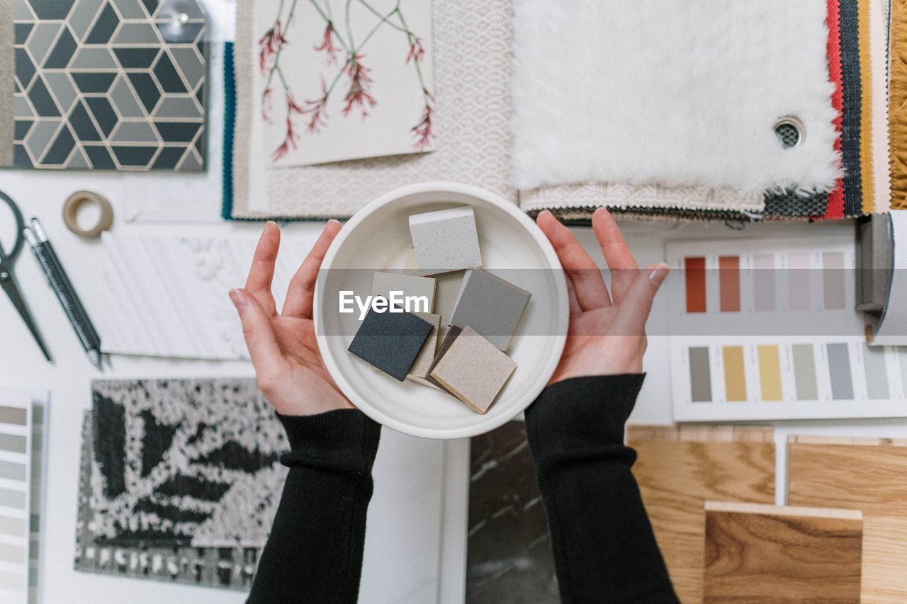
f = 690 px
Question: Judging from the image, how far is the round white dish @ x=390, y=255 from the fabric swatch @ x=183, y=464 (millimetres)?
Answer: 321 millimeters

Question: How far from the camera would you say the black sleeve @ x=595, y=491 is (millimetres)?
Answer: 496 millimeters

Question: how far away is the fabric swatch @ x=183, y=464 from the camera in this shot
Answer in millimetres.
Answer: 690 millimeters

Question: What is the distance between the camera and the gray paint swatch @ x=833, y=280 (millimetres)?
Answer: 652 millimeters

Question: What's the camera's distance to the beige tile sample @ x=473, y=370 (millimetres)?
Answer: 526 millimeters

